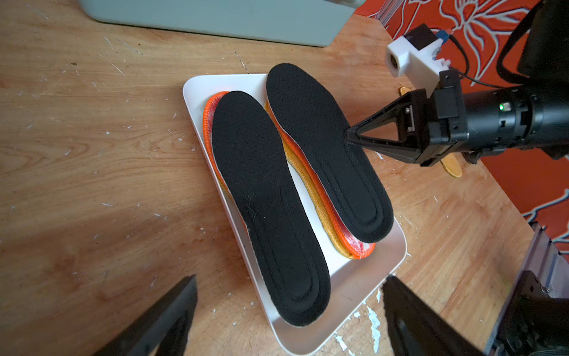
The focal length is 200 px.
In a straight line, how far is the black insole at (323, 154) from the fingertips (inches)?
~7.1 inches.
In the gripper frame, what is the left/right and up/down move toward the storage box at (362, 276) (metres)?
0.085 metres to the right, 0.113 metres down.
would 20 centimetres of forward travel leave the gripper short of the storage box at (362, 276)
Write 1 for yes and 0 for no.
0
